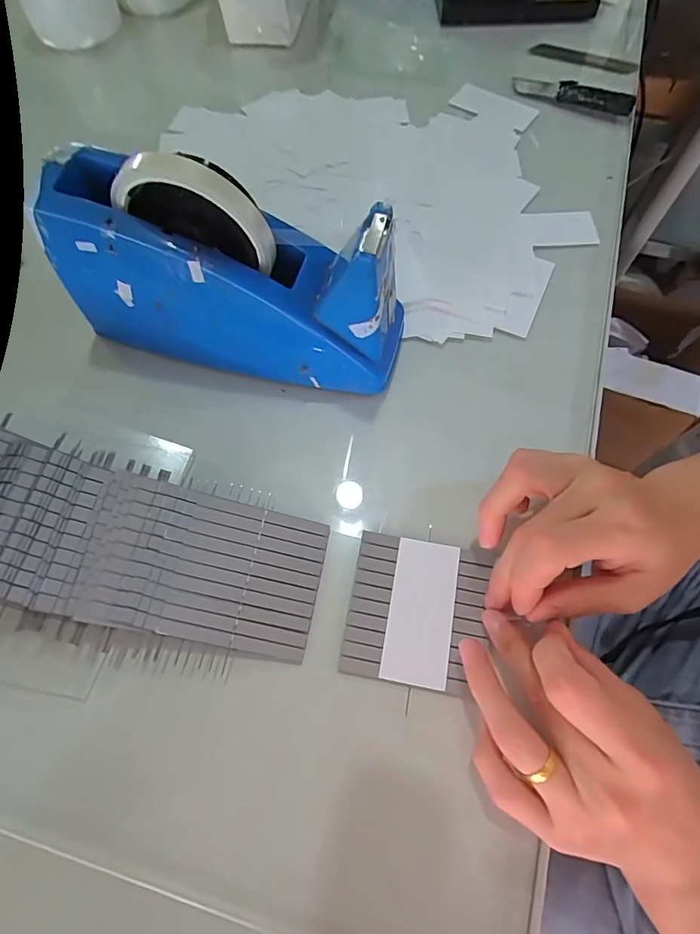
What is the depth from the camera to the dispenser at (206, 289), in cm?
28.9
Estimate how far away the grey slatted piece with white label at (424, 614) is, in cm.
26.7
